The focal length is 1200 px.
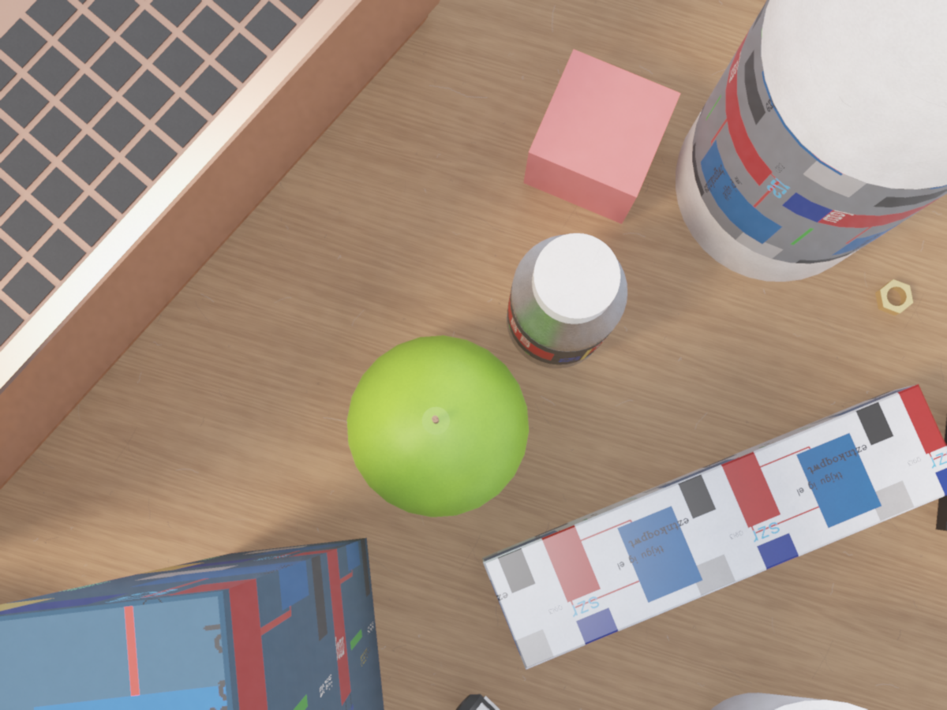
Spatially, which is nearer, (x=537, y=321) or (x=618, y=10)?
(x=537, y=321)

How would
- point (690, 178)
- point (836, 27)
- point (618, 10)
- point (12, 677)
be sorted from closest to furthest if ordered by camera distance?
point (12, 677) → point (836, 27) → point (690, 178) → point (618, 10)

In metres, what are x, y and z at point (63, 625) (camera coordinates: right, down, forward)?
(-0.071, 0.047, 0.208)

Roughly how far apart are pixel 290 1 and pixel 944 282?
308mm

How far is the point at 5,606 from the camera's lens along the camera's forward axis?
24.5 centimetres

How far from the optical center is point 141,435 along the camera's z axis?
1.665 feet

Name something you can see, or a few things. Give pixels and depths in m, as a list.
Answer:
- nut [902,292]: 0.512 m
- box [719,524]: 0.466 m

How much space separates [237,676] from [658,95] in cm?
33.1

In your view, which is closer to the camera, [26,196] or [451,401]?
[451,401]

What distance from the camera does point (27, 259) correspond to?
504mm

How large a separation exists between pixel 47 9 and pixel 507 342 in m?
0.246

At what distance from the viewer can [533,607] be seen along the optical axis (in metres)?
0.462

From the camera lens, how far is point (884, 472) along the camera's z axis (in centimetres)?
46.9

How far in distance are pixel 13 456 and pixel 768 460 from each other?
0.289m

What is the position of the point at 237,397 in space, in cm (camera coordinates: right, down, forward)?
(-10.0, 1.8, 51.0)

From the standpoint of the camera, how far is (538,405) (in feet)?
1.672

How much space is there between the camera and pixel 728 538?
46.5 centimetres

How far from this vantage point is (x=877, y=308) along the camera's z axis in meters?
0.515
